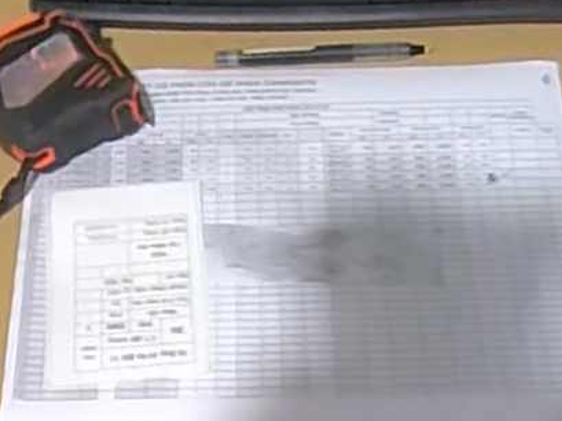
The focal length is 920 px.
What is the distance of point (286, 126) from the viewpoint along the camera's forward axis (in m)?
0.510

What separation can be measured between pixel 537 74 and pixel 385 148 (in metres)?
0.098

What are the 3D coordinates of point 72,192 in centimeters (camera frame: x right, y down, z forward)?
(-11.0, -0.9, 48.7)

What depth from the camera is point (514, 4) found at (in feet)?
1.740

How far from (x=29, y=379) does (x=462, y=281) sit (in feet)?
0.721

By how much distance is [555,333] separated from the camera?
1.487ft

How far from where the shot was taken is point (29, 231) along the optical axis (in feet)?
1.570

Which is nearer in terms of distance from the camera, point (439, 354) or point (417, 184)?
point (439, 354)

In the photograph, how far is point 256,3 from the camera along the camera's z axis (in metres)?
0.530

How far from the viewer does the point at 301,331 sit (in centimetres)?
45.4

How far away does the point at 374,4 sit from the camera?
1.736 feet

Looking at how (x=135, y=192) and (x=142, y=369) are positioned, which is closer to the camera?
(x=142, y=369)

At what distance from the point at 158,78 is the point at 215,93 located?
3.4 cm

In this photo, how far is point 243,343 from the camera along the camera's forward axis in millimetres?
451

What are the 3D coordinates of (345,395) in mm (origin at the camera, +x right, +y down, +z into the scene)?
(31, 88, 436)

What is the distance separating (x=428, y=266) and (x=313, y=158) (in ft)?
0.282

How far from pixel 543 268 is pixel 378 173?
0.099 m

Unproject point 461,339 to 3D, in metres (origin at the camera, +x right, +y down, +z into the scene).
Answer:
(0.088, 0.064, 0.452)

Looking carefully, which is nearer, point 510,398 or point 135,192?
point 510,398

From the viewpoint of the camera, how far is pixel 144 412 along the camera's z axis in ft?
1.431

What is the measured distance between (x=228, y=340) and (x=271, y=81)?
0.154 meters
